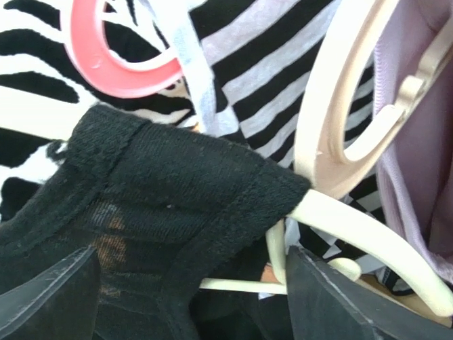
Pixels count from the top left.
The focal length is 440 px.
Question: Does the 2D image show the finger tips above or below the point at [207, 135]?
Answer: In the 2D image, the finger tips are below the point at [207, 135].

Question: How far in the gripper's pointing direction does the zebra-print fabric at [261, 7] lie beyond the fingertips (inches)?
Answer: 5.3 in or so.

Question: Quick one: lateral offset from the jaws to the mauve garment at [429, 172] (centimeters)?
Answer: 12.0 cm right, roughly.

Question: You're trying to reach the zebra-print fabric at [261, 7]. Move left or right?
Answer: Right, as far as I can tell.

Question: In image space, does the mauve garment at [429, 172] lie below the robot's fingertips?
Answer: No.

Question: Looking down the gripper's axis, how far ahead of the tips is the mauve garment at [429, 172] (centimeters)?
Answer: 7.0 cm ahead.

